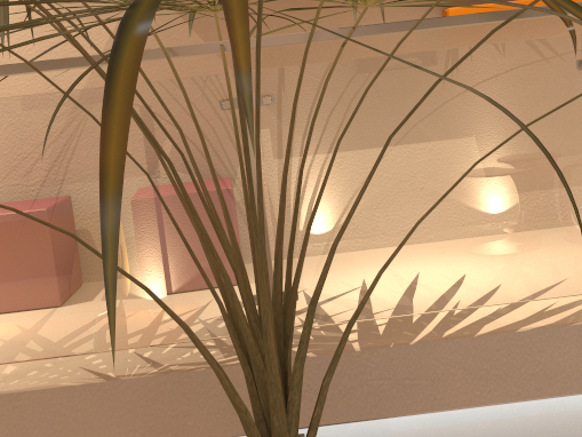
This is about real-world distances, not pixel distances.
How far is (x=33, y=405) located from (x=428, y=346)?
111 centimetres

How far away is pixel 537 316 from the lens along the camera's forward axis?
9.76ft

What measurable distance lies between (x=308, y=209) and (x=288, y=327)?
2.11 ft

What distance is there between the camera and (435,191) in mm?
2824

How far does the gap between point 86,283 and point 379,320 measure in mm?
895

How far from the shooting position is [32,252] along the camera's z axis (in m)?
2.87

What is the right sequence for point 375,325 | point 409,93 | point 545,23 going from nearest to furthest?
point 409,93 → point 375,325 → point 545,23

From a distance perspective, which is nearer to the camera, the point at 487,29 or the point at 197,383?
the point at 197,383

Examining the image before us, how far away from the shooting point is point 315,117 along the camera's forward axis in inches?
96.4

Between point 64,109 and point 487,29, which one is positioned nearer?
point 64,109

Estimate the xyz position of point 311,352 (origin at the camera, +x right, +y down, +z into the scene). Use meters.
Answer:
(0.06, 0.38, 2.90)

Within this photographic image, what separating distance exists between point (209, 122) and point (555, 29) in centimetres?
196

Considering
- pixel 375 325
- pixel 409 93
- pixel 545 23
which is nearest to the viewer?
pixel 409 93

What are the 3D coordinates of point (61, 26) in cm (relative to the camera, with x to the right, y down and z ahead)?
(-38, -32, 170)

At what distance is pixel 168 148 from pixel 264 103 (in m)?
0.29

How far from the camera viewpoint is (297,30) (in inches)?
164

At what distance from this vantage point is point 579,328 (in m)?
2.84

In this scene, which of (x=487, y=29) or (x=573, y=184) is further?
(x=487, y=29)

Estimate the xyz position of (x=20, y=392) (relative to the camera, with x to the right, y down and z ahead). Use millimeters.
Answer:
(-748, 481, 2896)

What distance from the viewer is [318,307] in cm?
288

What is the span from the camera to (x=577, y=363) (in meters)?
2.86

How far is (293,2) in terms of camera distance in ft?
13.6

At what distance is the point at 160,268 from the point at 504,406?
106cm
